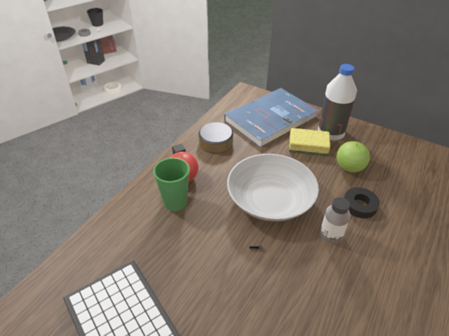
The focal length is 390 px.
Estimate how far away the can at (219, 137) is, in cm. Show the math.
Actual size ≈ 8.2 cm
Edges: (198, 137), (233, 137)
Size in the image = 233 - 198 = 35 px
Depth = focal length × actual size / size in the image = 390 × 8.2 / 35 = 91.4 cm
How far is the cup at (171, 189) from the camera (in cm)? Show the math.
Actual size ≈ 10.9 cm
Edges: (171, 157), (171, 210)
Size in the image = 210 - 157 = 53 px
Depth = focal length × actual size / size in the image = 390 × 10.9 / 53 = 80.2 cm
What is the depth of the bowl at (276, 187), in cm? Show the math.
Actual size ≈ 18.7 cm
Edges: (227, 187), (318, 187)
Size in the image = 318 - 227 = 91 px
Depth = focal length × actual size / size in the image = 390 × 18.7 / 91 = 80.1 cm
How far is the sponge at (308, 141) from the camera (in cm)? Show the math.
Actual size ≈ 9.3 cm
Edges: (290, 140), (329, 144)
Size in the image = √((329 - 290)² + (144 - 140)²) = 39 px
Depth = focal length × actual size / size in the image = 390 × 9.3 / 39 = 93.0 cm
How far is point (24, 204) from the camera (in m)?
1.78
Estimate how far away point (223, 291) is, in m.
0.68
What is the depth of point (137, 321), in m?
0.62
